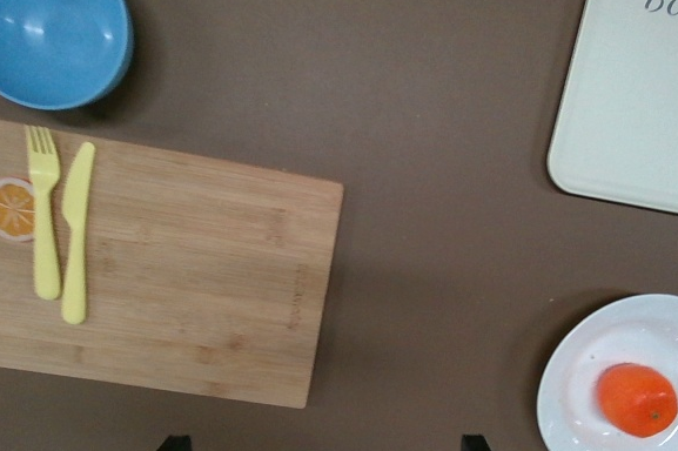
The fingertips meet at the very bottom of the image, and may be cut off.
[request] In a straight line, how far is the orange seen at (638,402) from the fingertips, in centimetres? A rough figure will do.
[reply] That's about 42 centimetres.
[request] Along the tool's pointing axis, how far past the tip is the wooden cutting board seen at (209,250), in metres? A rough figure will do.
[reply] It's 0.28 metres.
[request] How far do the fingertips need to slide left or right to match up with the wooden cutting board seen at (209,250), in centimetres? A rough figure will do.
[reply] From here, 13 centimetres to the left.
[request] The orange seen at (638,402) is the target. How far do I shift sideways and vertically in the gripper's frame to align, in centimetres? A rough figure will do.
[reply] Move the gripper 29 centimetres to the right and 9 centimetres down.
